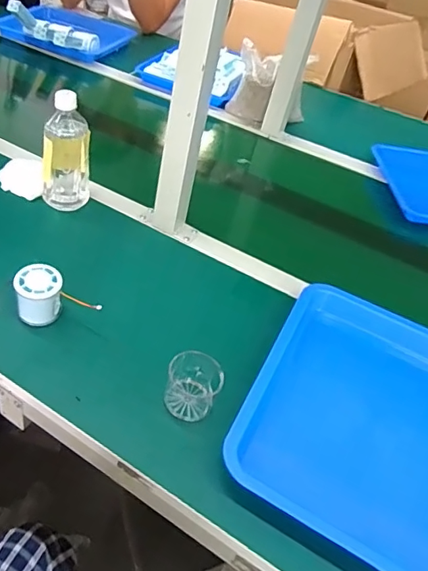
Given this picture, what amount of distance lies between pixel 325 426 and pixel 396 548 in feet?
0.44

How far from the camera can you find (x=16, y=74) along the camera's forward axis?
5.286 feet

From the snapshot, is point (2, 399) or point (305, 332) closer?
point (2, 399)

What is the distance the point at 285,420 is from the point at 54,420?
26.8 cm

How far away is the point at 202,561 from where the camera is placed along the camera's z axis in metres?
0.96

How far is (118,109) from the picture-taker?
1613 millimetres

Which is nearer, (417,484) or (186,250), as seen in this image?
(417,484)

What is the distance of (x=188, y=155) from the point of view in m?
0.69

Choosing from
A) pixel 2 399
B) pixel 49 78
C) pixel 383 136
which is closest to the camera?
pixel 2 399

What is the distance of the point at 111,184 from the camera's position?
176.4cm

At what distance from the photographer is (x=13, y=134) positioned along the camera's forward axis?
69.24 inches

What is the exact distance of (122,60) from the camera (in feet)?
4.34

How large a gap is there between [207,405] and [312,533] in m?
0.16

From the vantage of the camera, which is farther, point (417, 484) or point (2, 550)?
point (2, 550)

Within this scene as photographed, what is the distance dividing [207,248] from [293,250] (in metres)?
0.52

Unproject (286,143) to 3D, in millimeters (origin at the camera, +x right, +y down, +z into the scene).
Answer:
(148, -309, 1093)

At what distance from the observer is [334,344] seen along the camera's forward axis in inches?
27.27

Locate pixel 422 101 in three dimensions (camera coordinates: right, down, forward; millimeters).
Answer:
(995, -909, 2596)

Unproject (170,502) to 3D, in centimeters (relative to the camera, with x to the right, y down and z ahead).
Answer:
(-4.7, 21.9, 51.0)

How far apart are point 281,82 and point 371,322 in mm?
564

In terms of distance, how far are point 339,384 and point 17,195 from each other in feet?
1.84

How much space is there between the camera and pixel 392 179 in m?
1.04

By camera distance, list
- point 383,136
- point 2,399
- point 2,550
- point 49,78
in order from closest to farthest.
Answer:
point 2,399 < point 2,550 < point 49,78 < point 383,136
